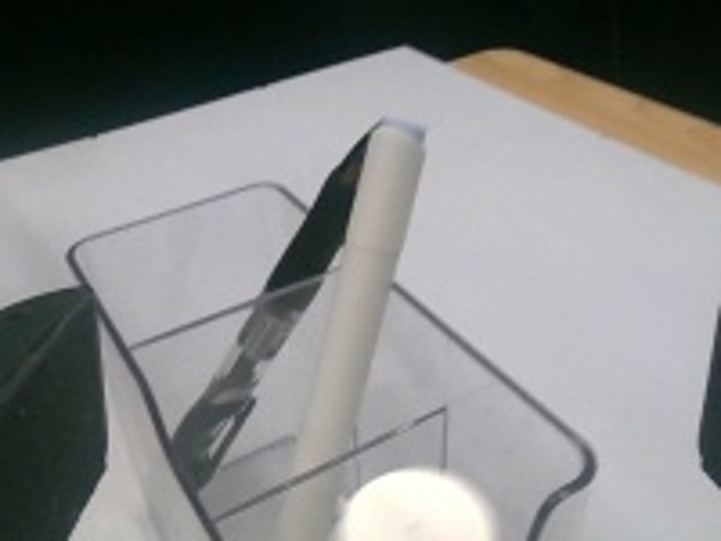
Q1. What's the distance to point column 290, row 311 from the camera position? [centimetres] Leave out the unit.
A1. 19.5

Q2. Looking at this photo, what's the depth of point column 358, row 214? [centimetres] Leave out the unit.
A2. 17.2

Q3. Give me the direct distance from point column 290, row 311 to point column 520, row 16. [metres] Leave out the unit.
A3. 1.174

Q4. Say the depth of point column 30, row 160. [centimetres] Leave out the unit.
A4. 46.5

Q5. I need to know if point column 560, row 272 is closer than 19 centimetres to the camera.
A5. no

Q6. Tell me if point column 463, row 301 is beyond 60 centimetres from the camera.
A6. no

